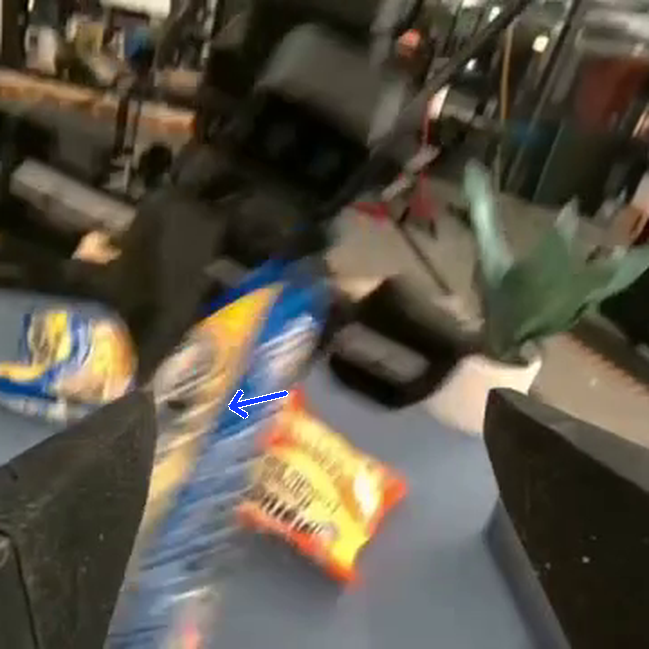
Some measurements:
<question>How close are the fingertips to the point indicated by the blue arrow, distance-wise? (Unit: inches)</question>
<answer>1.0 inches</answer>
